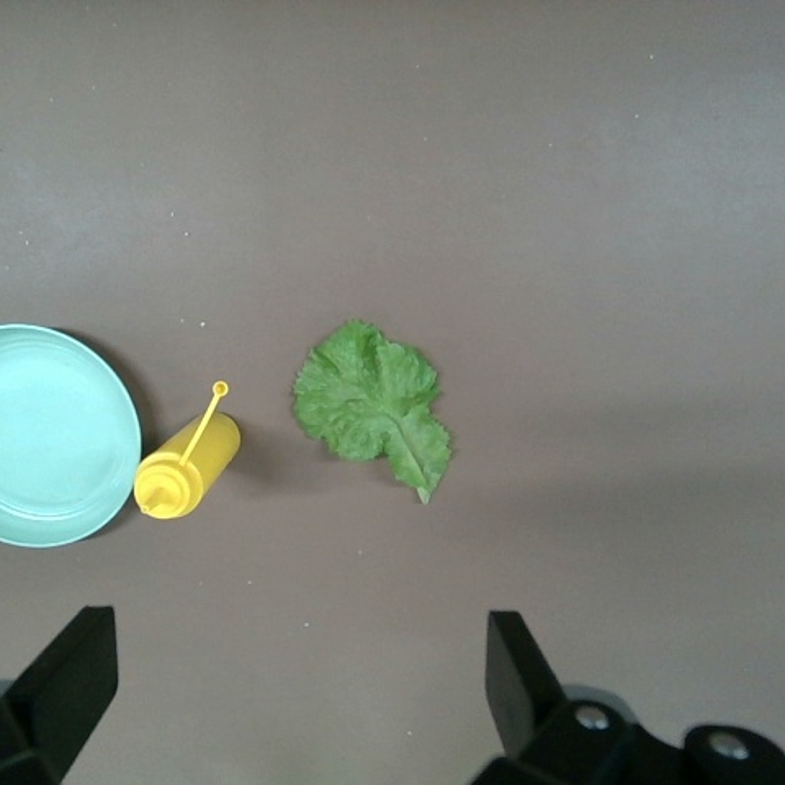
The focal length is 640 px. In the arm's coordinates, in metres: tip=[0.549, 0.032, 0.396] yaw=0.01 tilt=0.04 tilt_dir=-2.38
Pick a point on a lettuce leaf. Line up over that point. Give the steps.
Lettuce leaf: at (365, 388)
Where the gripper would land: (345, 400)
Gap right in the picture: about 0.017 m
Gap up in the picture: about 0.011 m
Picture right, in the arm's axes = (cos(yaw), sin(yaw)) = (cos(0.01), sin(0.01)) = (1.000, 0.010)
Picture up, in the arm's axes = (-sin(yaw), cos(yaw)) = (-0.010, 1.000)
Move = gap right * picture right + gap up * picture up = 0.017 * (1.000, 0.010) + 0.011 * (-0.010, 1.000) = (0.017, 0.011) m
Target = tip + move = (0.549, 0.032) + (0.017, 0.011) = (0.566, 0.043) m
Distance to move = sqrt(0.017^2 + 0.011^2) = 0.02025 m
Lined up before the move (within 0.02 m)? 0.02025 >= 0.02, so no
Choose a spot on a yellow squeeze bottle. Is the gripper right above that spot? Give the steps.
Yellow squeeze bottle: at (179, 473)
Where the gripper would land: (345, 400)
Gap right in the picture: about -0.105 m
Gap up in the picture: about -0.025 m
Picture right, in the arm's axes = (cos(yaw), sin(yaw)) = (cos(0.01), sin(0.01)) = (1.000, 0.010)
Picture up, in the arm's axes = (-sin(yaw), cos(yaw)) = (-0.010, 1.000)
Move = gap right * picture right + gap up * picture up = -0.105 * (1.000, 0.010) + (-0.025) * (-0.010, 1.000) = (-0.105, -0.026) m
Target = tip + move = (0.549, 0.032) + (-0.105, -0.026) = (0.444, 0.006) m
Distance to move = sqrt((-0.105)^2 + (-0.026)^2) = 0.108 m
Lined up (within 0.02 m)? 0.108 >= 0.02, so no
